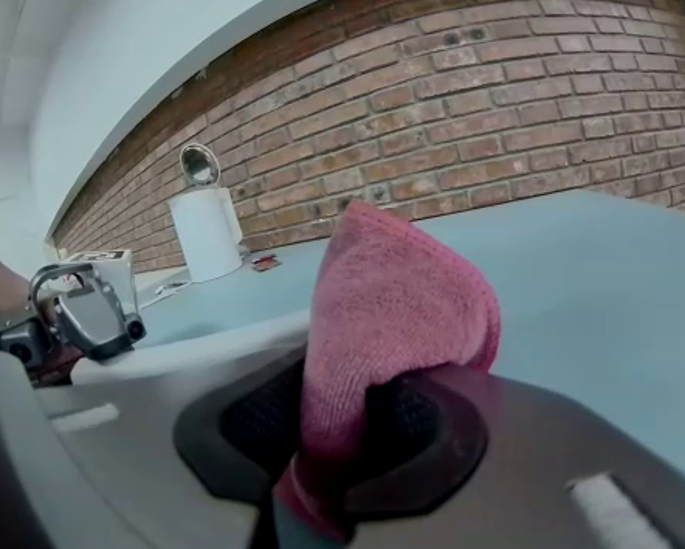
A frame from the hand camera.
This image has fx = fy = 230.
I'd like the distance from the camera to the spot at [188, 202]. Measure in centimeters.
46.2 cm

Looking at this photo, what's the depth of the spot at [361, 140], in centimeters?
52.4 cm

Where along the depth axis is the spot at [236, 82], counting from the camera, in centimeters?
53.8 cm

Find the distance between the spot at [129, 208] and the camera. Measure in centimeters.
90.6 cm

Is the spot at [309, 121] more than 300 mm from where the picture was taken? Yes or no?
yes

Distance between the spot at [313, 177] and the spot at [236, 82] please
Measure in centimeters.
41.5 cm

